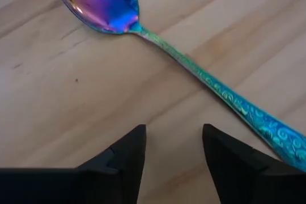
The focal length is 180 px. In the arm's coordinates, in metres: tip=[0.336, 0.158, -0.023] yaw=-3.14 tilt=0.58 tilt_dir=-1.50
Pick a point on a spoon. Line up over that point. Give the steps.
Spoon: at (205, 79)
Spot straight below the gripper: (177, 135)
Error right in the image ≈ 0.014 m
Error up in the image ≈ 0.027 m
Image right, in the arm's axes = (cos(yaw), sin(yaw)) = (cos(-3.14), sin(-3.14)) = (-1.000, -0.002)
Image up, in the arm's axes = (-sin(yaw), cos(yaw)) = (0.002, -1.000)
Move = error right × image right + error up × image up = 0.014 × (-1.000, -0.002) + 0.027 × (0.002, -1.000) = (-0.014, -0.027) m
Goal = tip + move = (0.336, 0.158) + (-0.014, -0.027) = (0.322, 0.131) m
Distance to move = √((-0.014)² + (-0.027)²) = 0.030 m
Already lined up (within 0.02 m)? 0.030 ≥ 0.02, so no
